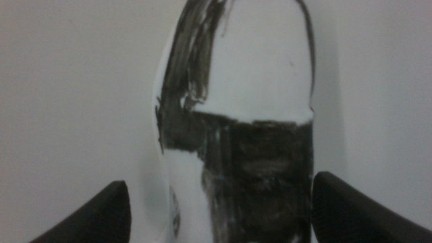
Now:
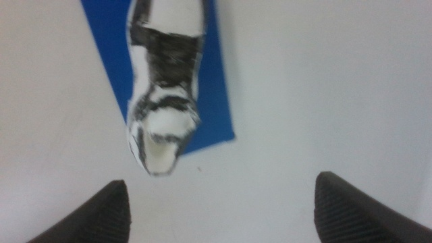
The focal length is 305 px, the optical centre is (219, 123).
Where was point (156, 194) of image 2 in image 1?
out of view
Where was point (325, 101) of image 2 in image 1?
out of view
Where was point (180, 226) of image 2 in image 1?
out of view
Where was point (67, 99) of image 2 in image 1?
out of view
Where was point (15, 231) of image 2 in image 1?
out of view
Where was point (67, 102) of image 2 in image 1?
out of view
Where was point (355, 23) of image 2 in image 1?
out of view
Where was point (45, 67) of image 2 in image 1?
out of view
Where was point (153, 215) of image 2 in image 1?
out of view
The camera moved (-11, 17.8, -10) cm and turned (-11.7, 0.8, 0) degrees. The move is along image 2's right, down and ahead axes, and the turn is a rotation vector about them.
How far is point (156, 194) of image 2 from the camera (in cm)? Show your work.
Match in image 1: out of view, so can't triangulate
Depth ≈ 31.8 cm
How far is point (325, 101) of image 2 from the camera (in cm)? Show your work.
Match in image 1: out of view, so can't triangulate
Depth ≈ 33.2 cm
